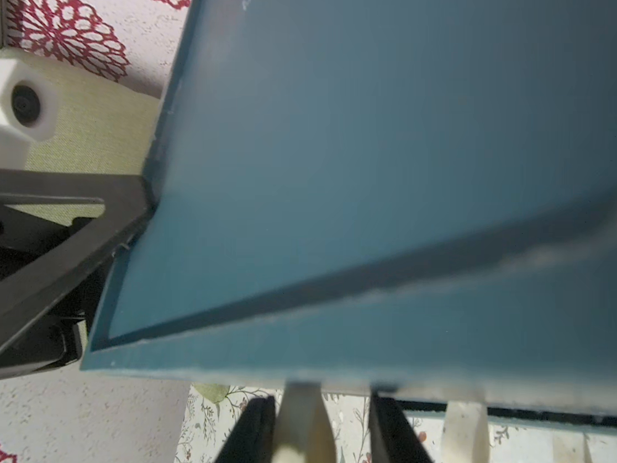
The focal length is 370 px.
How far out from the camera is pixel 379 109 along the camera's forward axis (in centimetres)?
5.7

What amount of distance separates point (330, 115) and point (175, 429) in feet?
2.489

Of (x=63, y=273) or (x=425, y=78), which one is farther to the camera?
(x=63, y=273)

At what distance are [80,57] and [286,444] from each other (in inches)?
27.41

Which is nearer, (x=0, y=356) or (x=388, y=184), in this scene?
(x=388, y=184)

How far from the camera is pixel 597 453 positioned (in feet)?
0.628

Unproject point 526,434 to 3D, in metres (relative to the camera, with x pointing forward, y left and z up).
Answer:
(0.220, -0.129, -0.111)

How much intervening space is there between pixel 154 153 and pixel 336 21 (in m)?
0.122

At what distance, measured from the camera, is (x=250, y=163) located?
0.300 feet

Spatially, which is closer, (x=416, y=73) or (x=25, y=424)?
(x=416, y=73)

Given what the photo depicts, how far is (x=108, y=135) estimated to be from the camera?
511 mm

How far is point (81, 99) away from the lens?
1.695 feet

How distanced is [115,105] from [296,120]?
0.560 m

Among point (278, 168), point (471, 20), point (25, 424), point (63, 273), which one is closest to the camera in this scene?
point (471, 20)

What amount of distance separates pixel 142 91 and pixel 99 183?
58.5 centimetres

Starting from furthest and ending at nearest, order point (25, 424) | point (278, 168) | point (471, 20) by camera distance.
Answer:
1. point (25, 424)
2. point (278, 168)
3. point (471, 20)

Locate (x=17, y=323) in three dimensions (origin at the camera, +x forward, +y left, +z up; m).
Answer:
(0.129, 0.097, -0.028)

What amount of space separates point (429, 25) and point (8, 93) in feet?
0.678

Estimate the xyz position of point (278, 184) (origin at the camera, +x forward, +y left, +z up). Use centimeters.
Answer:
(7.4, 0.6, 0.9)

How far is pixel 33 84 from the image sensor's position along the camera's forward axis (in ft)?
0.630

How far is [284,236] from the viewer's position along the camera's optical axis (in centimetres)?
6.8

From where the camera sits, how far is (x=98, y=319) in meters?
0.144

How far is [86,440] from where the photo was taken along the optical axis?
2.040ft
